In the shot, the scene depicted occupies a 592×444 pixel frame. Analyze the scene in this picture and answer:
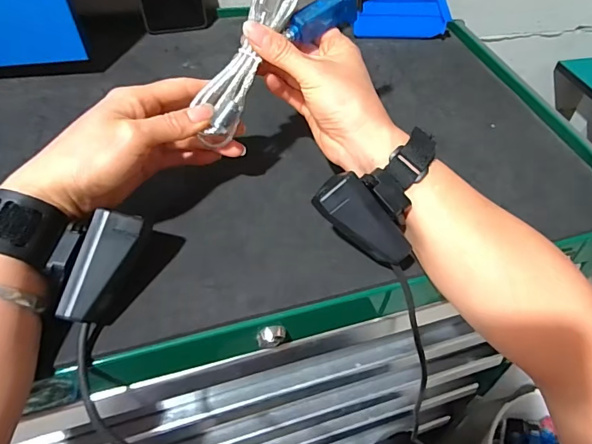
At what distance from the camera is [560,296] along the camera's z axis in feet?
0.861

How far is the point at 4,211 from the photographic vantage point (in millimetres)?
261

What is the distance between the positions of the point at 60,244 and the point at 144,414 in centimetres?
19.6

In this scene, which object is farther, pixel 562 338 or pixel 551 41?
pixel 551 41

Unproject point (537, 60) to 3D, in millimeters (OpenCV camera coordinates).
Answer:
(487, -325, 780)

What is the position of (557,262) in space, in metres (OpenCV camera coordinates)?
(0.176, 0.027, 0.271)

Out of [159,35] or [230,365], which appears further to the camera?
[159,35]

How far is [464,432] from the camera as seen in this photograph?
1047mm

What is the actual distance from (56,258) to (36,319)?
3.6 cm

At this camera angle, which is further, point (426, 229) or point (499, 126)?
point (499, 126)

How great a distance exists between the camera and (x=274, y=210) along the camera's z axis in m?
0.367

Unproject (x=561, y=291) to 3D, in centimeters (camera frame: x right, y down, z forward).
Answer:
(17.2, 4.5, 26.3)

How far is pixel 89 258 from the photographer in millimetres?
284

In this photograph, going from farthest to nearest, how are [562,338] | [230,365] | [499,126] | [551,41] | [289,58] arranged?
1. [551,41]
2. [499,126]
3. [230,365]
4. [289,58]
5. [562,338]

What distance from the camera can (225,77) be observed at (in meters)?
0.321

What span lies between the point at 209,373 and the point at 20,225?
161 millimetres

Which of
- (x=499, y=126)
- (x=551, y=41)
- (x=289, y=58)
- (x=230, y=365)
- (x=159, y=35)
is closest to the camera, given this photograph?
(x=289, y=58)

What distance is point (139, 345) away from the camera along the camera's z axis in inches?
11.59

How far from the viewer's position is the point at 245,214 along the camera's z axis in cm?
36.5

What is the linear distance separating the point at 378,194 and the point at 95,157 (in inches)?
6.96

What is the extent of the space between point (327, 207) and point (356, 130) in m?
0.064

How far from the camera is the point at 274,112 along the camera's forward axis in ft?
1.482

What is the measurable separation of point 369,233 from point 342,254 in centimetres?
6.0
